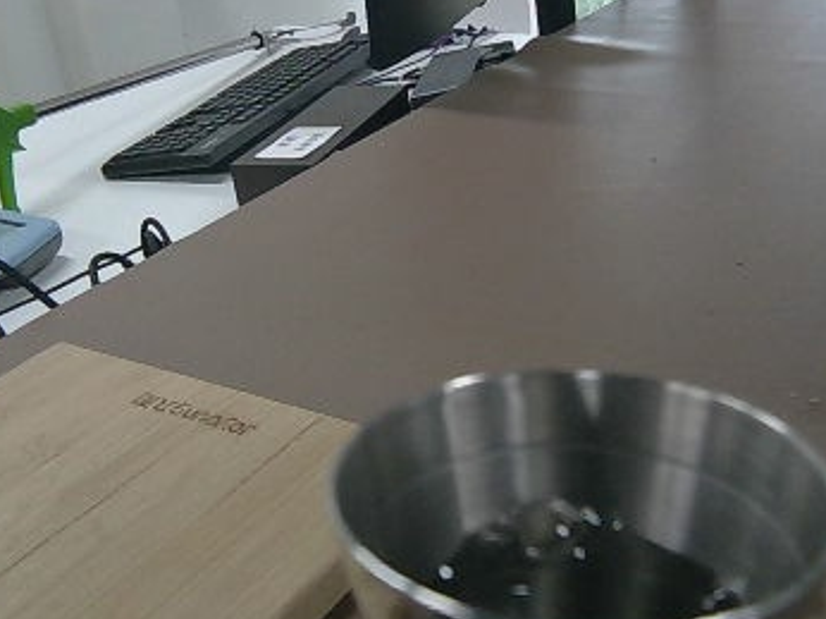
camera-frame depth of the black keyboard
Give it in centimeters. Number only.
117.2
